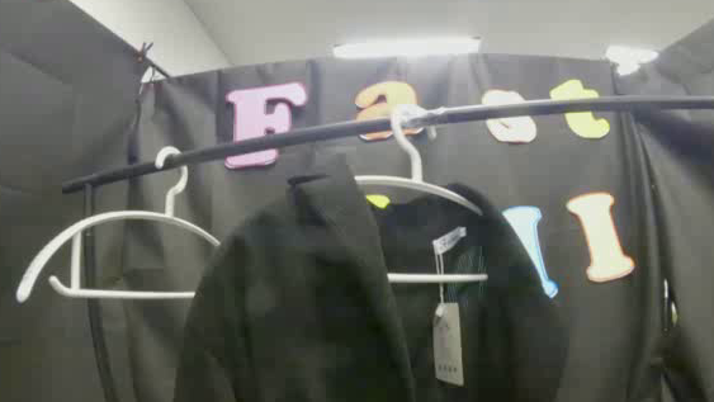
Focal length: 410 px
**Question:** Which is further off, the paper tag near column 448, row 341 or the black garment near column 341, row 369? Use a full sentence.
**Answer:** From the camera's viewpoint, the farther of the paper tag near column 448, row 341 and the black garment near column 341, row 369 is the paper tag.

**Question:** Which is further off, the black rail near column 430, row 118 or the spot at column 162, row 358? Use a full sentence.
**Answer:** From the camera's viewpoint, the farther of the black rail near column 430, row 118 and the spot at column 162, row 358 is the spot at column 162, row 358.

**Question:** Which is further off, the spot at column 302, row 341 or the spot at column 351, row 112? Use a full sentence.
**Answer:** From the camera's viewpoint, the farther of the spot at column 302, row 341 and the spot at column 351, row 112 is the spot at column 351, row 112.

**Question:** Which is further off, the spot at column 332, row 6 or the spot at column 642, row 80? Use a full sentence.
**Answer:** From the camera's viewpoint, the farther of the spot at column 332, row 6 and the spot at column 642, row 80 is the spot at column 332, row 6.

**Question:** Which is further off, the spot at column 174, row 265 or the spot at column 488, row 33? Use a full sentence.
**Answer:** From the camera's viewpoint, the farther of the spot at column 174, row 265 and the spot at column 488, row 33 is the spot at column 488, row 33.

